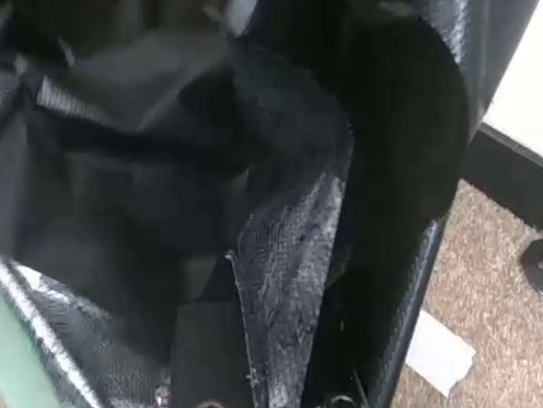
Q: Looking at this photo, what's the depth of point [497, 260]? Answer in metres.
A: 0.554 metres
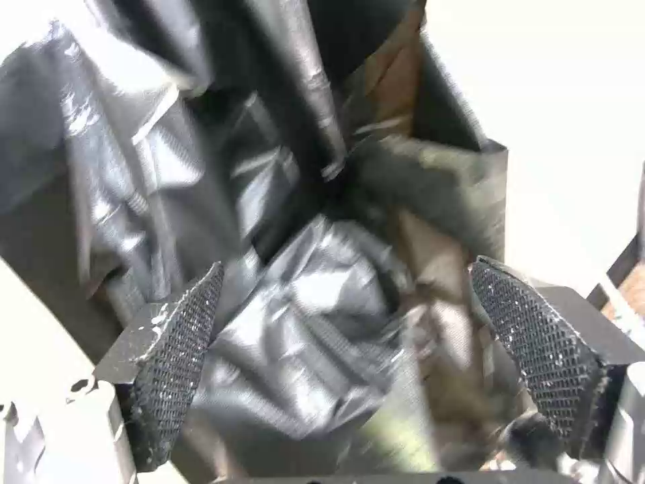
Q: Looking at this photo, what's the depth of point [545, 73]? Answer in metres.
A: 0.458 metres
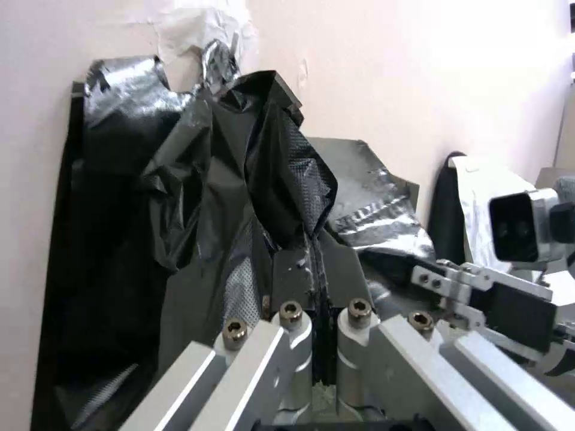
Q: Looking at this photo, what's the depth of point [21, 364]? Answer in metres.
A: 0.267 metres
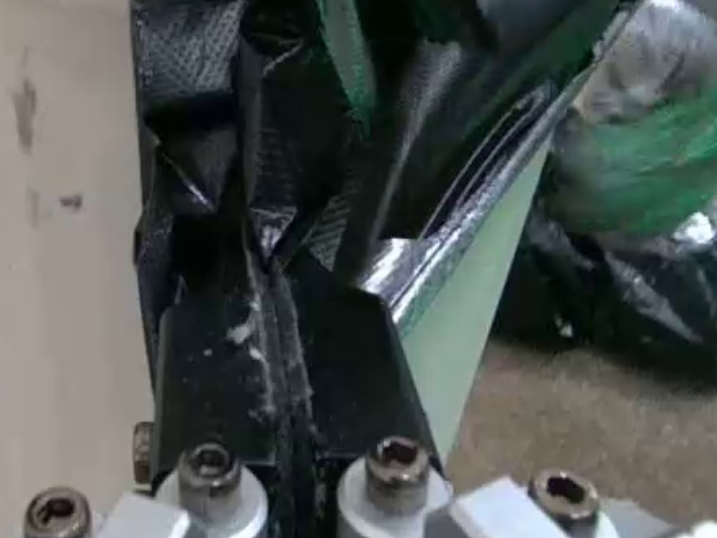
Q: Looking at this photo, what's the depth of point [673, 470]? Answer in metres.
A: 0.503 metres
